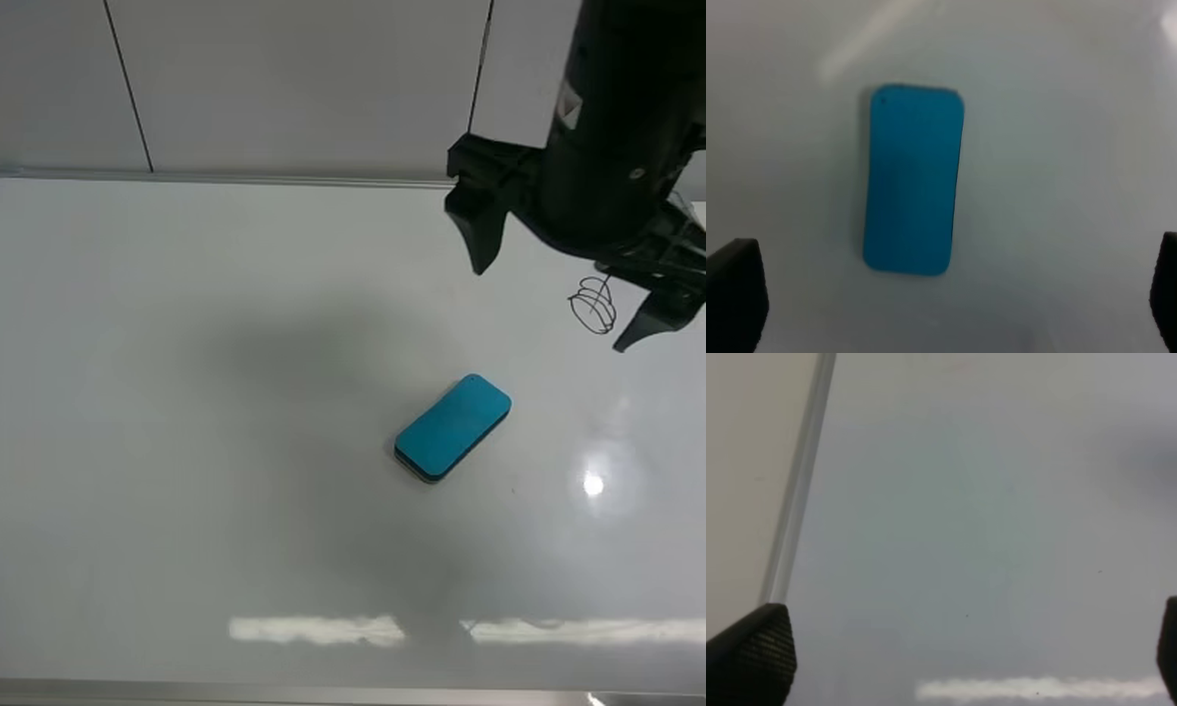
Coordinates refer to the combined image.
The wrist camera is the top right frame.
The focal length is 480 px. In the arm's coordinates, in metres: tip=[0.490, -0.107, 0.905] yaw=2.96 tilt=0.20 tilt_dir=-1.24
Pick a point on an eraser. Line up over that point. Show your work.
Eraser: pixel (914, 177)
Spot straight below the gripper: (977, 162)
Error right in the image ~ -0.033 m
Error up in the image ~ -0.005 m
Image right, in the arm's axes = (cos(yaw), sin(yaw)) = (cos(2.96), sin(2.96)) = (-0.984, 0.181)
Image up, in the arm's axes = (-sin(yaw), cos(yaw)) = (-0.181, -0.984)
Move = error right * image right + error up * image up = -0.033 * (-0.984, 0.181) + (-0.005) * (-0.181, -0.984) = (0.033, -0.001) m
Goal = tip + move = (0.490, -0.107) + (0.033, -0.001) = (0.523, -0.108) m
Distance to move = sqrt(0.033**2 + (-0.001)**2) = 0.033 m
Already lined up (within 0.02 m)? 0.033 >= 0.02, so no
